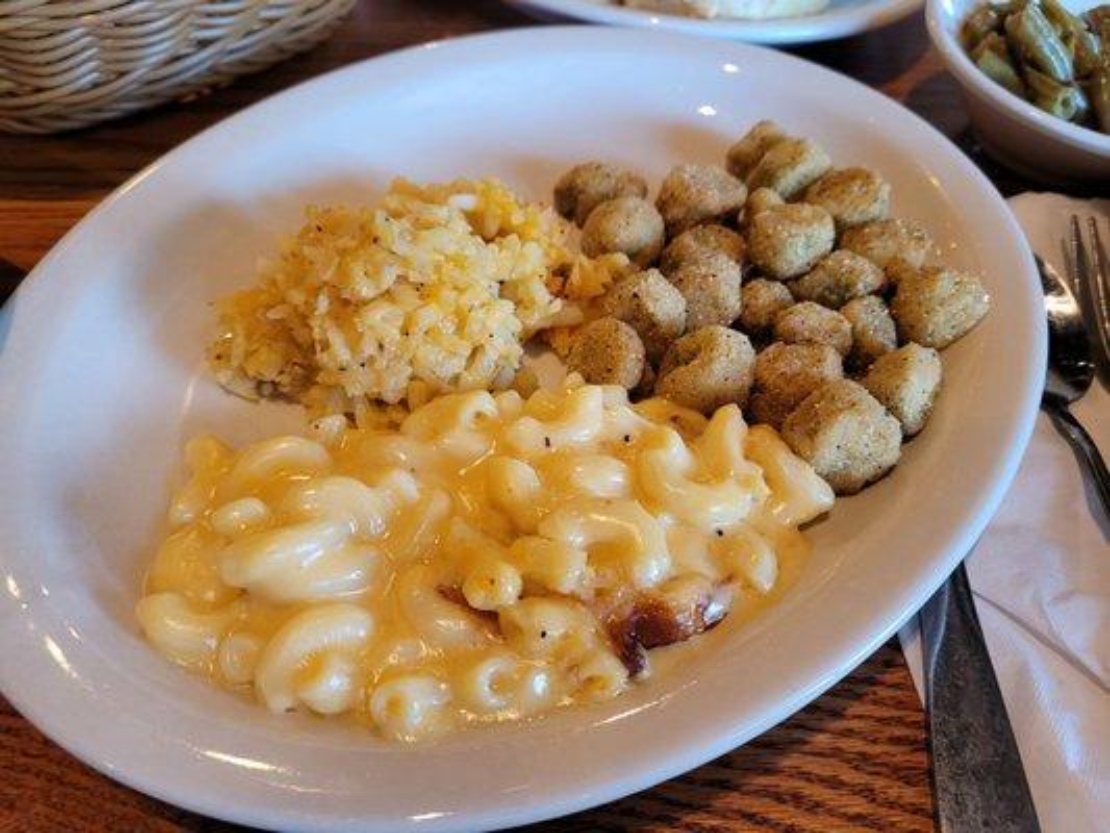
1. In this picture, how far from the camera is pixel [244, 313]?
35.3 centimetres
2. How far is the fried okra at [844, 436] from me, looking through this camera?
31.6 centimetres
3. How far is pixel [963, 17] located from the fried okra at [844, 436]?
17.6 centimetres
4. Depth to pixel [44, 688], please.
27.8 centimetres
